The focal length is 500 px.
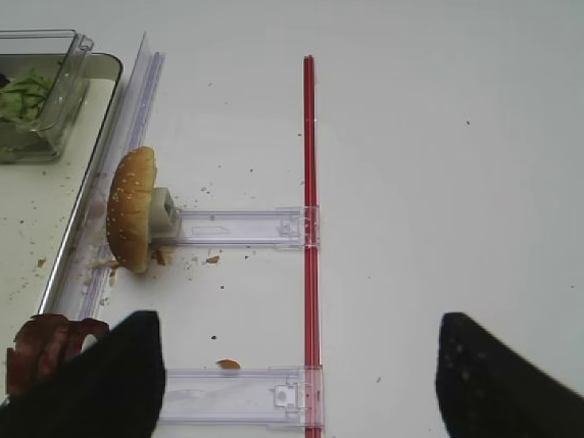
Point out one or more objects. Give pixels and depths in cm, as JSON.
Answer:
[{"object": "patty", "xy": [48, 349], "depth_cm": 29.1}]

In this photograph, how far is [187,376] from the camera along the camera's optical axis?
0.341 metres

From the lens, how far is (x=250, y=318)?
366mm

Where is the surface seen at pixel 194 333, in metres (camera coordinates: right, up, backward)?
(-0.070, -0.082, -0.360)

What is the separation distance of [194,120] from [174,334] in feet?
0.724

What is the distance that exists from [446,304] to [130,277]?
24.0cm

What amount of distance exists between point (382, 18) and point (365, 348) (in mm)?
408

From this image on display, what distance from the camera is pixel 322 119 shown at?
0.488m

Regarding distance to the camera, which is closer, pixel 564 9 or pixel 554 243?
pixel 554 243

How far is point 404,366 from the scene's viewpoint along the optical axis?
1.127 feet

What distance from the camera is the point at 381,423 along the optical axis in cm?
32.2

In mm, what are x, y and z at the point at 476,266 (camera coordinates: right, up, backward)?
(144, -37, -389)

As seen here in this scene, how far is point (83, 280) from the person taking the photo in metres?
0.387

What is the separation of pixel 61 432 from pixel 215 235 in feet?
1.106

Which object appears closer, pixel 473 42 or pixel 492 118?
pixel 492 118

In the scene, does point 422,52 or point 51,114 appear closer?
point 51,114

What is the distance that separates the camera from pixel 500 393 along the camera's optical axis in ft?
0.285

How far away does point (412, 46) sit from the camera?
0.555m
